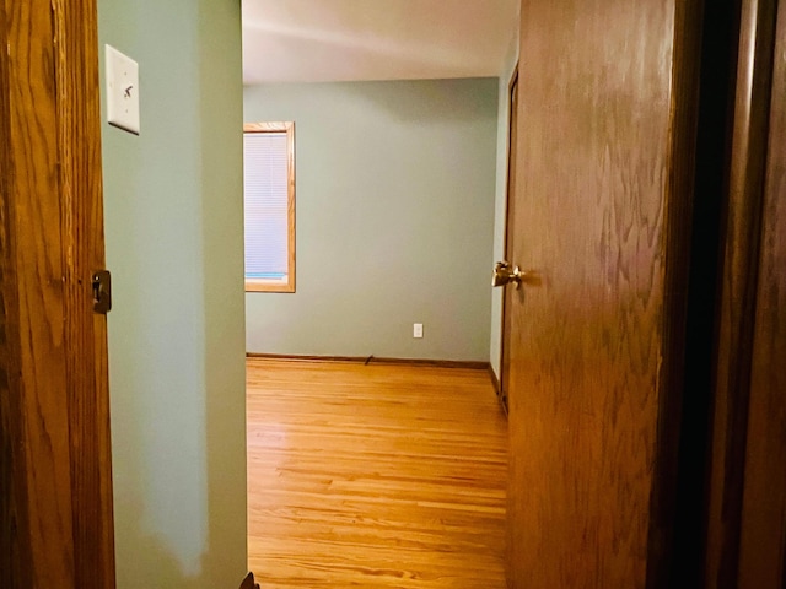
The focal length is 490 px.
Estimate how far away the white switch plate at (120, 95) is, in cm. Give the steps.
Edge pixels: (120, 51), (121, 129)
True size ~ 12.8 cm
Size in pixels = sqrt((121 - 120)**2 + (129 - 51)**2) = 78 px
Depth = focal length * true size / size in pixels = 490 * 12.8 / 78 = 80.4 cm
